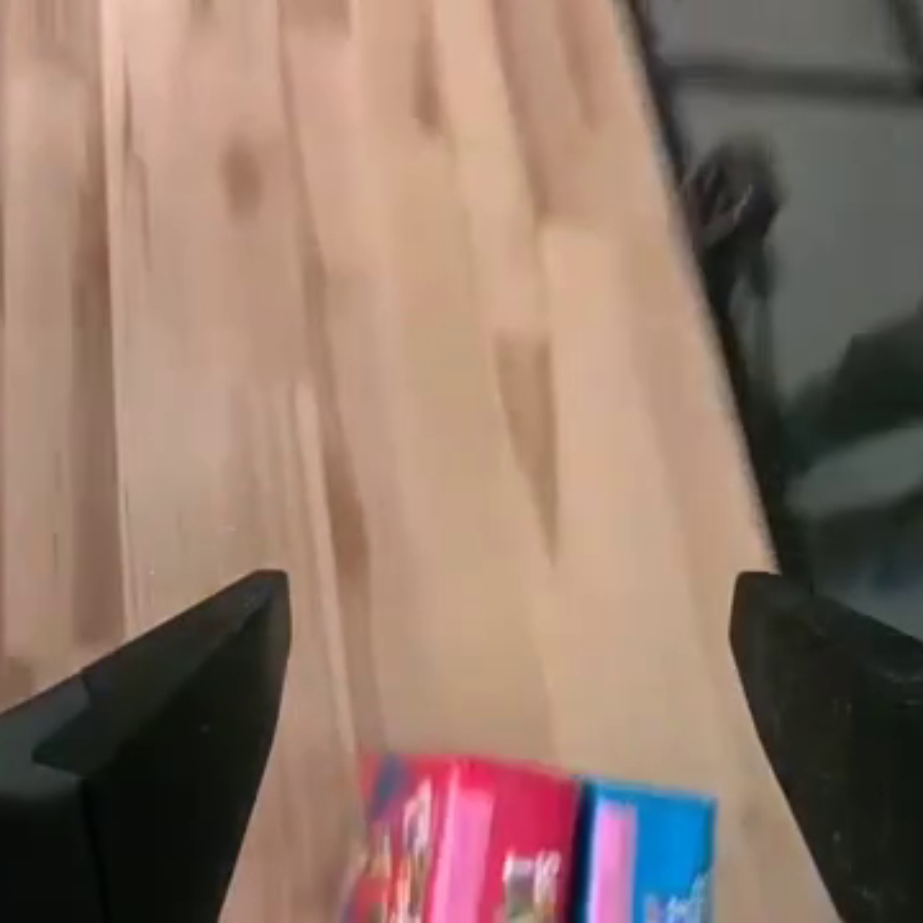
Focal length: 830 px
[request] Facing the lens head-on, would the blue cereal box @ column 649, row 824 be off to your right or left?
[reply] Left.
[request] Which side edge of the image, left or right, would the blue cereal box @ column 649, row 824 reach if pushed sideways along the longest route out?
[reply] Left.
